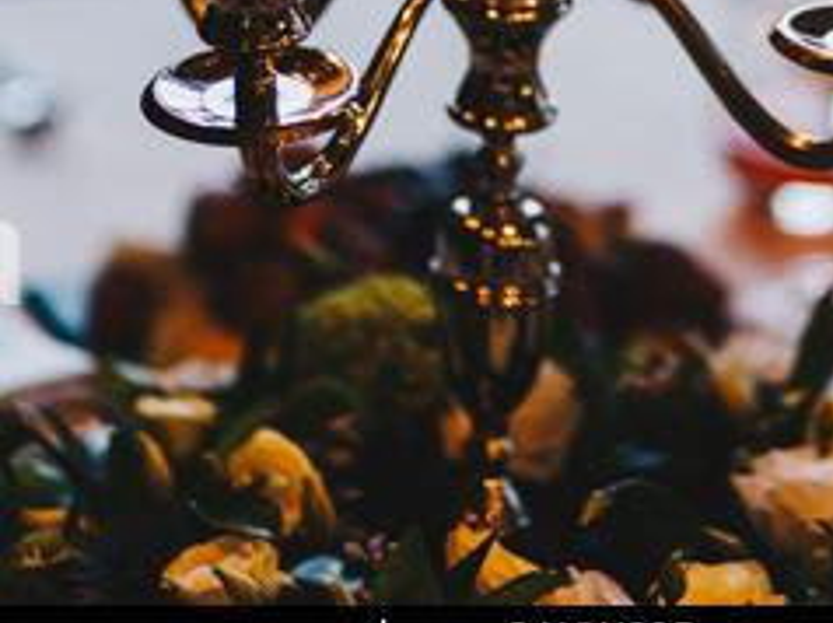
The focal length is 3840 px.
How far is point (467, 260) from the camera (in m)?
1.293
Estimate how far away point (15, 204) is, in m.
1.611
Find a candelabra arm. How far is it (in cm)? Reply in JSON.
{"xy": [726, 75], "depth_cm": 122.8}
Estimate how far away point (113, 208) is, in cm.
161.6
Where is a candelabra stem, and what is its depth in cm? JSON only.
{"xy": [495, 316], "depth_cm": 128.7}
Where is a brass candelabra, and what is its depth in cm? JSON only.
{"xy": [502, 15], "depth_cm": 125.2}
